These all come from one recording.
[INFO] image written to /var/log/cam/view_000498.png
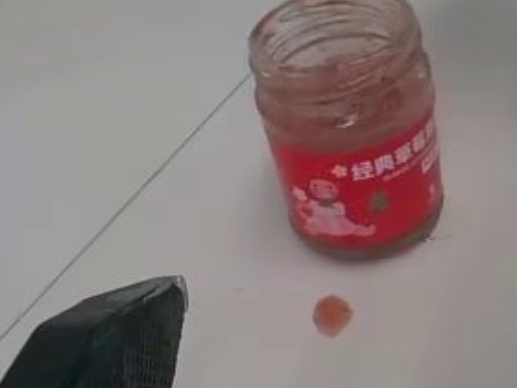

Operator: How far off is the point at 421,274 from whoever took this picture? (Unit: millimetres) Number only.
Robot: 248
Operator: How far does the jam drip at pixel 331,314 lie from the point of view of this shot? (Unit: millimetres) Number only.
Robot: 245
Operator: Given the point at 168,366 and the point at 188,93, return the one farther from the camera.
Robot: point at 188,93
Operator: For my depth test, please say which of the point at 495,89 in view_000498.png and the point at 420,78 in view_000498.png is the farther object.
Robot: point at 495,89 in view_000498.png
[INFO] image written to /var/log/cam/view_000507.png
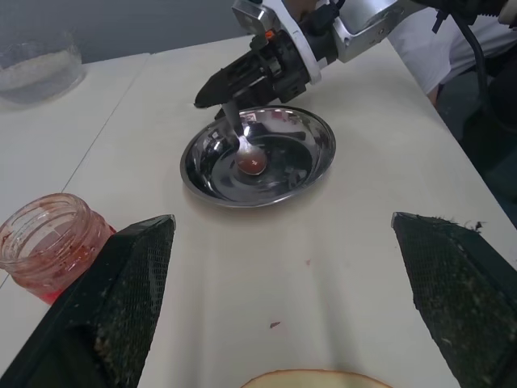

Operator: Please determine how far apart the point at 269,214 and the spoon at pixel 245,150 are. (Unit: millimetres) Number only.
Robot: 73
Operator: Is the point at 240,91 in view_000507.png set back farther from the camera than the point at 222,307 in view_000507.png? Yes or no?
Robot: Yes
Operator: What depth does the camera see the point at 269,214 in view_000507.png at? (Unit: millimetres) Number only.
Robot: 264
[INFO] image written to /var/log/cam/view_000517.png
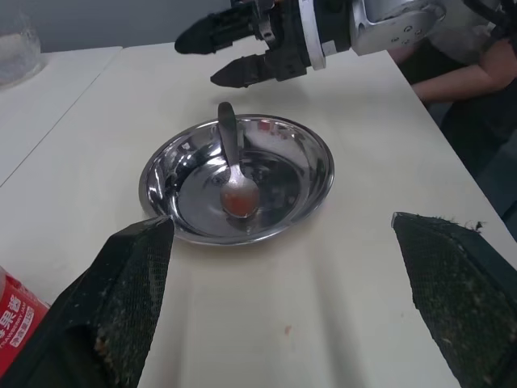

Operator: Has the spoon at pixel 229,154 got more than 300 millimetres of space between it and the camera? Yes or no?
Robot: No
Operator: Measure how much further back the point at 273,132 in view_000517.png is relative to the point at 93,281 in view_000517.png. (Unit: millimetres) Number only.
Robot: 196
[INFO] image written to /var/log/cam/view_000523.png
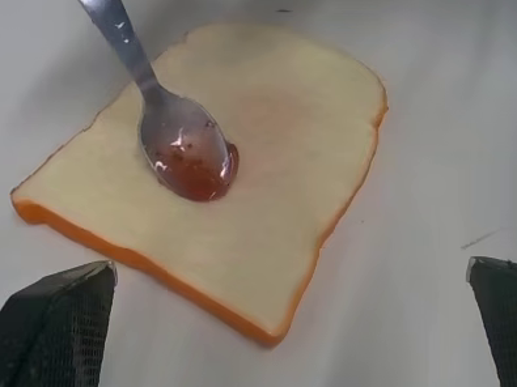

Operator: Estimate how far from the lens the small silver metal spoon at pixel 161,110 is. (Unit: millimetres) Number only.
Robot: 187
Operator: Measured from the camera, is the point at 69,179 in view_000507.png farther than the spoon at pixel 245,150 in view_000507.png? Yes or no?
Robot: Yes
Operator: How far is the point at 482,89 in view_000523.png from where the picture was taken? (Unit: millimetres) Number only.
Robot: 249
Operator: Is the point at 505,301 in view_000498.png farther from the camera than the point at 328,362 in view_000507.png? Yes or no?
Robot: Yes
